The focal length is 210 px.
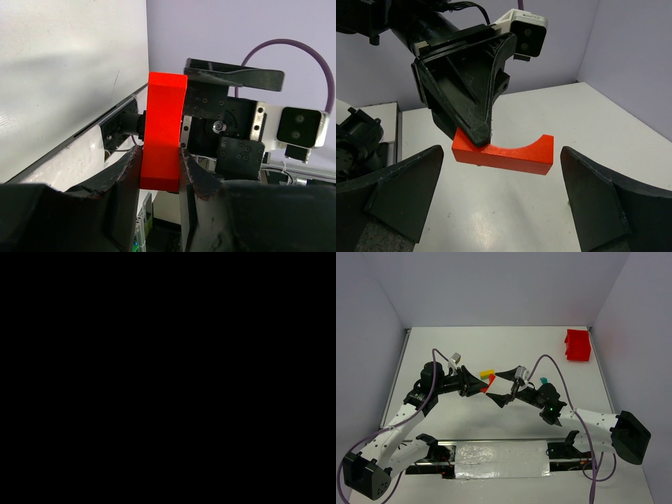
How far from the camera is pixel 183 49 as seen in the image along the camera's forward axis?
2.395ft

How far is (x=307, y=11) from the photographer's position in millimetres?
579

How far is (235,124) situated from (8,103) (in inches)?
12.32

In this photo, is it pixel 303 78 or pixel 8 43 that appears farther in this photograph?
pixel 303 78

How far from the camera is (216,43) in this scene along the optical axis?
2.263 feet

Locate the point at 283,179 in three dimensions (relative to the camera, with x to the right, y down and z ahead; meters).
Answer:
(0.433, 0.195, 0.768)

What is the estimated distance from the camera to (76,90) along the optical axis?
0.42 metres

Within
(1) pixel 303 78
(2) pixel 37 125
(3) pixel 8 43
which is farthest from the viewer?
(1) pixel 303 78

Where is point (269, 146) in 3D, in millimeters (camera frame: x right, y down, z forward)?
(121, 22, 245)

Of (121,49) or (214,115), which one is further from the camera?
(121,49)

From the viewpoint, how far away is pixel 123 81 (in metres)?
0.60

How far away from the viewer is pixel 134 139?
0.71m

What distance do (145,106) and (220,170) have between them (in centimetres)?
56.9

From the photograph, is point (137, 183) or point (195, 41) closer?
point (137, 183)

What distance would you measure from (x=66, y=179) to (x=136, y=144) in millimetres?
289

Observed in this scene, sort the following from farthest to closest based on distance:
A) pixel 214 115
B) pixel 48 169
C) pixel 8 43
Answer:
1. pixel 48 169
2. pixel 8 43
3. pixel 214 115

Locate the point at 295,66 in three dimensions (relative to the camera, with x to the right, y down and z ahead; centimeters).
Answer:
(40.1, -19.5, 64.0)

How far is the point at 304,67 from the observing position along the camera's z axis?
2.082 ft

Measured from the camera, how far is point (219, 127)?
0.807 feet

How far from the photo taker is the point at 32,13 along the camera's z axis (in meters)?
0.31

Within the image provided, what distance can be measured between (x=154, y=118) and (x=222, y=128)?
0.12m

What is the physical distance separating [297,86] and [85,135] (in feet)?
2.16

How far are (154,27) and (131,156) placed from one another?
27.81 inches
